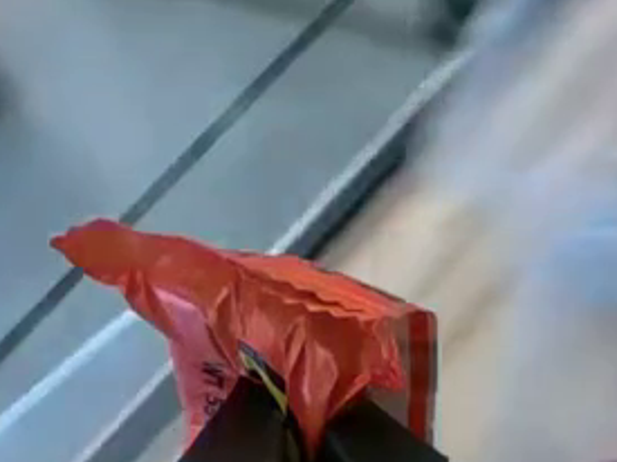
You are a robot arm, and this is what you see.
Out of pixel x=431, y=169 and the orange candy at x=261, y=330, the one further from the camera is pixel x=431, y=169.
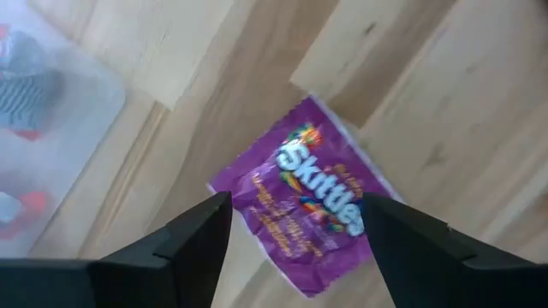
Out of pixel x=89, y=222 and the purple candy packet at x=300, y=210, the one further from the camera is pixel x=89, y=222.
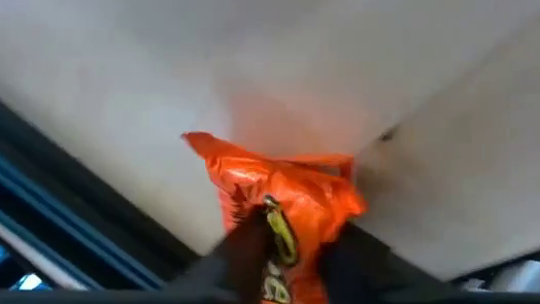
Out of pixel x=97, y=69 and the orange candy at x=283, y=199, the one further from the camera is pixel x=97, y=69.
